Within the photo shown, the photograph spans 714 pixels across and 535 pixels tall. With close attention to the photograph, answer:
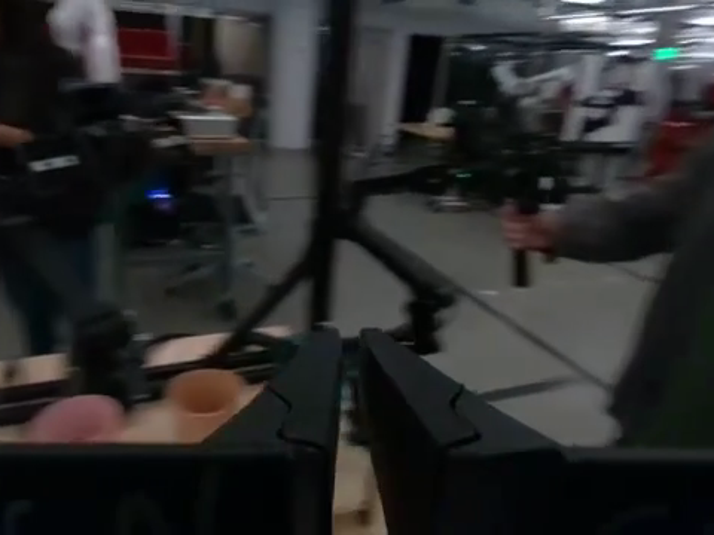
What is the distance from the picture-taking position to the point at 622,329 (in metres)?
3.571

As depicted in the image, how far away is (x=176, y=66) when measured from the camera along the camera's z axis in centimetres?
421.4

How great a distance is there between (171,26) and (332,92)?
167.24 inches

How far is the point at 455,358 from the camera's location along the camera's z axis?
2940 mm

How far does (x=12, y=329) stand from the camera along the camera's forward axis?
2.454 m

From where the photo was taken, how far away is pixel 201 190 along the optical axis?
2879 millimetres

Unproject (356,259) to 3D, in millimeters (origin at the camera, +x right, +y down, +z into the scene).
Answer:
(-15, -68, 4071)

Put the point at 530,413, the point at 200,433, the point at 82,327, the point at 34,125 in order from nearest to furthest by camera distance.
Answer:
the point at 200,433 < the point at 82,327 < the point at 34,125 < the point at 530,413

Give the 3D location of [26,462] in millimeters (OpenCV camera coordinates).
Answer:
(-24, 14, 33)

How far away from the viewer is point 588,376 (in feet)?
9.649

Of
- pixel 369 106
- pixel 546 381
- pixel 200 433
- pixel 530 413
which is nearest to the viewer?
pixel 200 433

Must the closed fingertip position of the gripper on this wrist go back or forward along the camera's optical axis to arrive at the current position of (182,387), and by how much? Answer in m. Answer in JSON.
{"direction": "forward", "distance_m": 0.456}

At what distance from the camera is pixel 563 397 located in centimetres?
272.0

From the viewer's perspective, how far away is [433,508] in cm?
6.7

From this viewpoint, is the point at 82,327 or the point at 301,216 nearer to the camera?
the point at 82,327

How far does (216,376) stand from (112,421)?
0.129 m

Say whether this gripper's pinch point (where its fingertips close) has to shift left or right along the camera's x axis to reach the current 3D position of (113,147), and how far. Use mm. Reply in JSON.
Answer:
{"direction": "left", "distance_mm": 262}

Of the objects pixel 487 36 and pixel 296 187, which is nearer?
pixel 487 36

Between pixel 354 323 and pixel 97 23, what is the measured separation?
2058 millimetres

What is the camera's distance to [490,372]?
112.52 inches

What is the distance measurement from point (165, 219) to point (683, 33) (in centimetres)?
415.6

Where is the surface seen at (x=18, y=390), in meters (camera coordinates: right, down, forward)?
(-0.547, 0.199, 0.726)

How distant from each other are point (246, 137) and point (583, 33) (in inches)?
123.22

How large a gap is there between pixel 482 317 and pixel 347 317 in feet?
3.445

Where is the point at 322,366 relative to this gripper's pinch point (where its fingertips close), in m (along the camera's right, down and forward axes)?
(-0.006, -0.003, -0.027)

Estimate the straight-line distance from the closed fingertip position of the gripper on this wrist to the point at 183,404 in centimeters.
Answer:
51.7

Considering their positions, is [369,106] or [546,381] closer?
[546,381]
